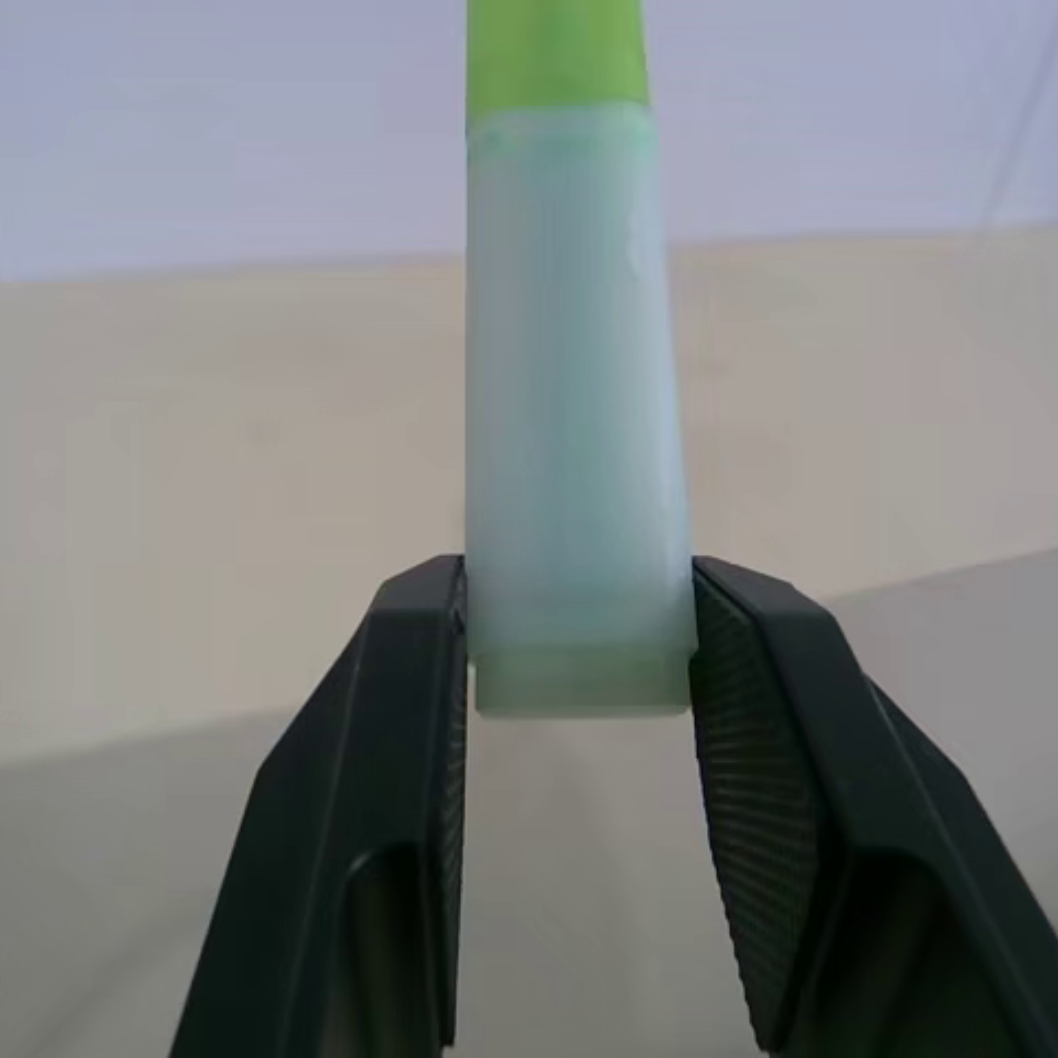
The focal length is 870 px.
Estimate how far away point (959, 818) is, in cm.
6.3
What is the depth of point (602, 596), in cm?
8.9
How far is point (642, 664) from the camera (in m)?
0.088
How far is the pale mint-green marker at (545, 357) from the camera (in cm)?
9.9
